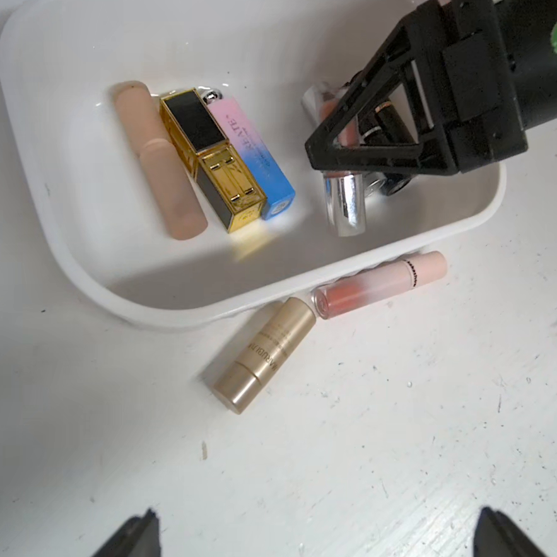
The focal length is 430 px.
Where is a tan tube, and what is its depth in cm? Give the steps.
Pixel: (163, 168)
Opposite edges: (125, 83), (193, 236)
Size in the image = sqrt((193 - 125)^2 + (236 - 83)^2) = 167 px
Actual size: about 9.1 cm
Distance from the camera = focal length * actual size / size in the image = 430 * 9.1 / 167 = 23.4 cm
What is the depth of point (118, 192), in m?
0.24
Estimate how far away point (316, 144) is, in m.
0.22
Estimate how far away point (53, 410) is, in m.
0.20
